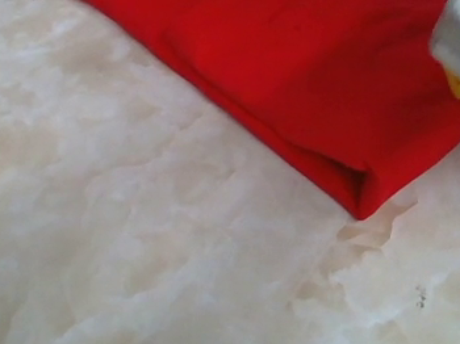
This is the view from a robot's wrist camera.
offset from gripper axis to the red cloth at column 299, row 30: 5.3 cm right; 3.2 cm down
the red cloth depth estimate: 34.0 cm
